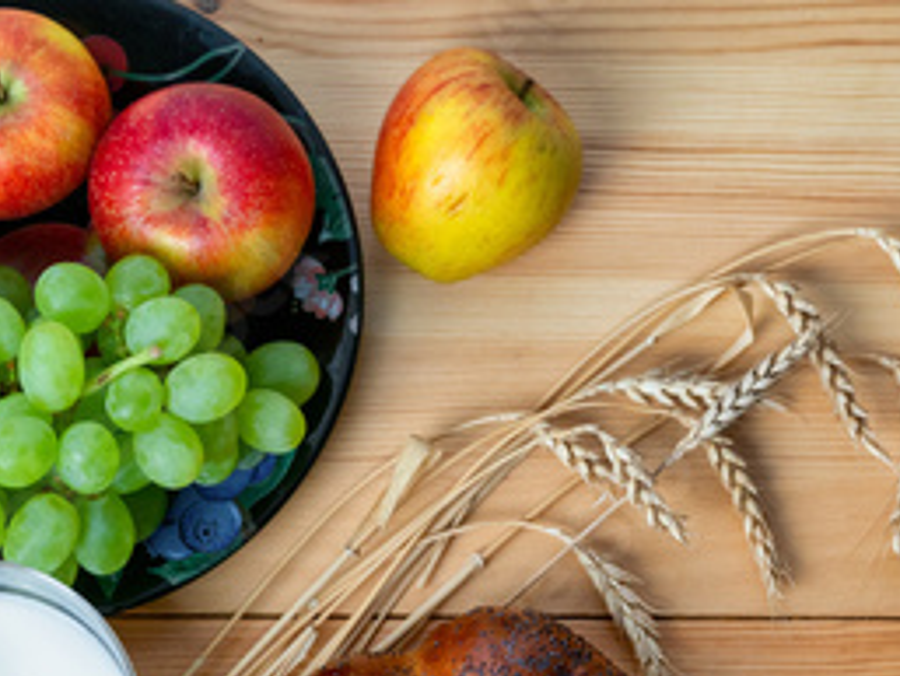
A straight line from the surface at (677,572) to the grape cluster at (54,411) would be 21.4 centimetres long.
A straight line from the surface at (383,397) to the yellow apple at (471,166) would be 9.1 centimetres long.
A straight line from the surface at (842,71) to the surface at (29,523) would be 31.4 centimetres long.
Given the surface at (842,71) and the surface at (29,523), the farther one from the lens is the surface at (842,71).
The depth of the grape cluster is 72.3 centimetres.
